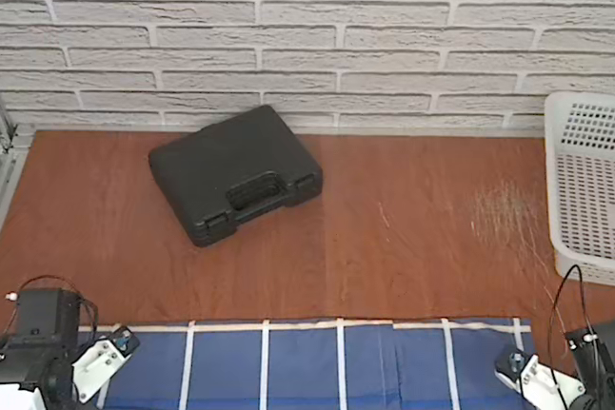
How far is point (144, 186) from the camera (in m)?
1.14
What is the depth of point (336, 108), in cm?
123.3
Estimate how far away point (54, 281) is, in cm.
103.7
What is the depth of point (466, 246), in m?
1.08
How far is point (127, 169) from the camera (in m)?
1.17
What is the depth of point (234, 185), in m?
1.08
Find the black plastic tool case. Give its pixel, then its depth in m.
(231, 170), 1.132 m
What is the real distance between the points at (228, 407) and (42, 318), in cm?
32.3
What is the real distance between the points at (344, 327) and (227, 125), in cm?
42.9
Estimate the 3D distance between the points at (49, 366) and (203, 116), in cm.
70.7
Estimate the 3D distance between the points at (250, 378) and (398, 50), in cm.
57.9
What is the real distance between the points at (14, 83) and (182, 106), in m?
0.29
